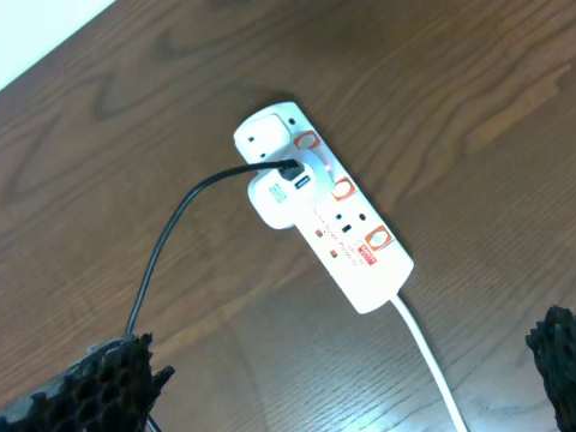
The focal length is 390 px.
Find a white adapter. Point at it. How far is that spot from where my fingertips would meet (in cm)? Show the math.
Where the fingertips would meet: pixel (327, 357), depth ≈ 9.5 cm
White adapter: pixel (312, 198), depth ≈ 32.5 cm
Ahead = object depth - fingertip depth = 32.5 - 9.5 = 23.0 cm
Right of the fingertips ≈ -1.3 cm
Down from the fingertips ≈ -4.8 cm
Straight-line distance = √(ahead² + right² + down²) = √(23.0² + (-1.3)² + (-4.8)²) = 23.5 cm
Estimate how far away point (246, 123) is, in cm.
36.2
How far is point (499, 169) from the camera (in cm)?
35.9
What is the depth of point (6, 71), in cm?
41.9
